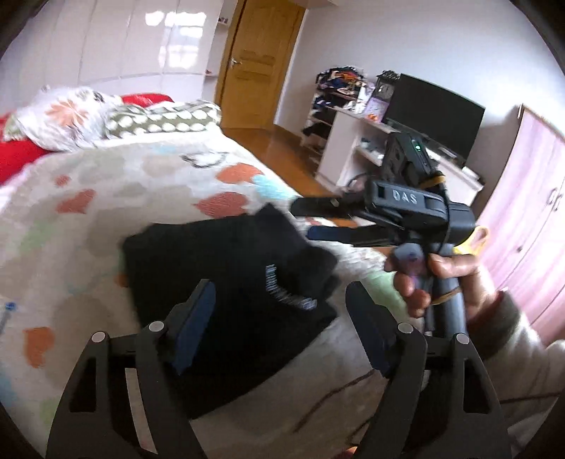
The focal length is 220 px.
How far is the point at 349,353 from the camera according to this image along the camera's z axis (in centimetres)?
20.3

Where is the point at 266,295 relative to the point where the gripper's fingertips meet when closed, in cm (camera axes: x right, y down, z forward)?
(-1.3, 3.3, 8.9)

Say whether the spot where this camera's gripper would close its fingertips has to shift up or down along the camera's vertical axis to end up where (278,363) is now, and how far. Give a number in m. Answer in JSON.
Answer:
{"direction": "down", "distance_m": 0.091}

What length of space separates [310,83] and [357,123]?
144.0cm

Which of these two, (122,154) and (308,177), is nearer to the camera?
(122,154)

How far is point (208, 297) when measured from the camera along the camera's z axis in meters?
0.104

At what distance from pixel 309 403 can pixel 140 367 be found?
173 mm

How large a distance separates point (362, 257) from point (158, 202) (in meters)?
0.362

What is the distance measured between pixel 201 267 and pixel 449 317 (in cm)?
25.9

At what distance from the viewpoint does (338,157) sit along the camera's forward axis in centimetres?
161.4

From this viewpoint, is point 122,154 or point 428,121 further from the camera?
point 428,121

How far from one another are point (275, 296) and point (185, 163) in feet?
1.272

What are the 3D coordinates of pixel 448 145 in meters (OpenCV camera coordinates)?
(1.182, -0.591, 1.090)

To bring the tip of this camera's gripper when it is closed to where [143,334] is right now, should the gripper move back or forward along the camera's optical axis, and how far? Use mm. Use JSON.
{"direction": "back", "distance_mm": 67}

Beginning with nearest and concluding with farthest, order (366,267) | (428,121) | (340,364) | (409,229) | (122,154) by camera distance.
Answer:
(409,229) → (340,364) → (366,267) → (122,154) → (428,121)

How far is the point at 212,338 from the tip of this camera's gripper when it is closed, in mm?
98

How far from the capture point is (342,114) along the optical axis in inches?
57.95

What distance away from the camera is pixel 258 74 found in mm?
2406

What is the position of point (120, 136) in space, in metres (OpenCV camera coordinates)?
(-0.509, -0.301, 0.512)

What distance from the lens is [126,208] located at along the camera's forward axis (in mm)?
300

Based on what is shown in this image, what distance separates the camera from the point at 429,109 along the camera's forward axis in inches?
44.84

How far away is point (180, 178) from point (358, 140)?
141.9cm

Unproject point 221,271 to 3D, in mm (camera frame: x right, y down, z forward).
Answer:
(-62, 44, 226)

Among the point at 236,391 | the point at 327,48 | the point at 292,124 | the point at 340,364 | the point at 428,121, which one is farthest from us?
the point at 292,124

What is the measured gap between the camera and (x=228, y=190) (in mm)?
399

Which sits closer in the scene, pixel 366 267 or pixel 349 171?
pixel 366 267

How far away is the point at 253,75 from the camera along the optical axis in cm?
237.8
